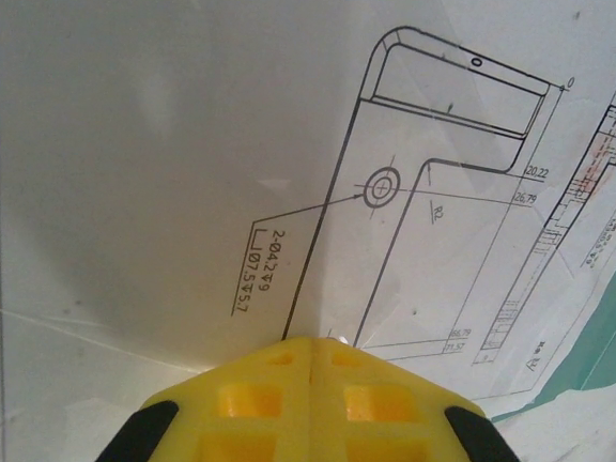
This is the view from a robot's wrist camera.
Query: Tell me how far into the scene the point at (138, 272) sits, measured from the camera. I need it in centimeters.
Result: 7.6
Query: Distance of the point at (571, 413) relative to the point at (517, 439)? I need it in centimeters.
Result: 4.1
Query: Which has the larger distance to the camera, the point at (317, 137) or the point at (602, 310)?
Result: point at (602, 310)
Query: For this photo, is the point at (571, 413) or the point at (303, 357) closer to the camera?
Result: point at (303, 357)
